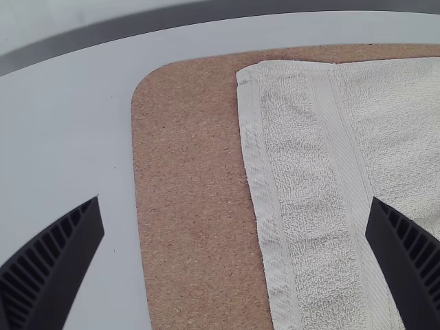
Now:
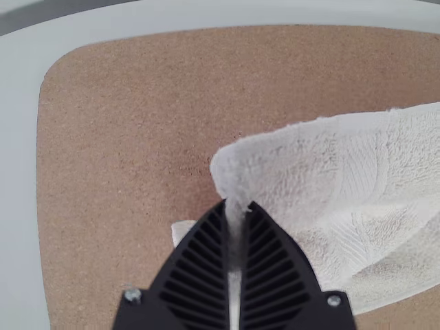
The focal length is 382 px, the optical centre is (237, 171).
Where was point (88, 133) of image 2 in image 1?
[191, 147]
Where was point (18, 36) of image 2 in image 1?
[95, 51]
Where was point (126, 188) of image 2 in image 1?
[236, 199]
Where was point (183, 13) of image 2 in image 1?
[269, 34]
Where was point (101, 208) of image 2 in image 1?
[211, 219]
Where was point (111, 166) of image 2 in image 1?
[218, 178]
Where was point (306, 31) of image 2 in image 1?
[381, 52]
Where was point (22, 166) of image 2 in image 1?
[117, 180]
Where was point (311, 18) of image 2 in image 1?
[383, 40]
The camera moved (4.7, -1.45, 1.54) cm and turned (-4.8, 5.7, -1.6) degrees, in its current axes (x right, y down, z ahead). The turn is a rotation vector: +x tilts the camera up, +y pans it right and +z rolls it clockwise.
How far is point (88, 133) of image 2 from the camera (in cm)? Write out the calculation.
Match in image 1: (191, 147)
Lens distortion: too large to triangulate
Estimated depth ≈ 25.3 cm
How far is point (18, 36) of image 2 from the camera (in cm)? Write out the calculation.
Match in image 1: (95, 51)
Lens distortion: too large to triangulate
Estimated depth ≈ 27.4 cm
